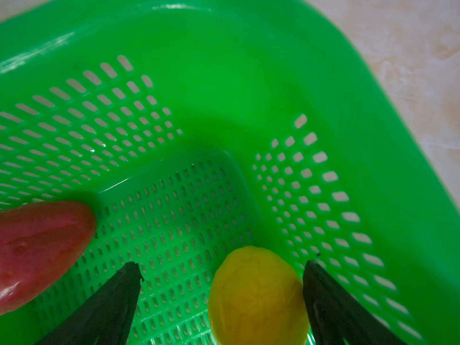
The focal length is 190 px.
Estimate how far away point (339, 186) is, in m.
0.069
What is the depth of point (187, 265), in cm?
14.1
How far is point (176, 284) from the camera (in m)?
0.139
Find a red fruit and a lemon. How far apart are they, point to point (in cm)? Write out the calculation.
Red fruit: pixel (14, 259), depth: about 10.8 cm
Lemon: pixel (257, 295), depth: about 8.9 cm
Offset across the image: about 13.3 cm
Depth offset = 10.8 - 8.9 = 1.9 cm
Distance = sqrt(offset across the image^2 + depth offset^2) = sqrt(13.3^2 + 1.9^2) = 13.4 cm
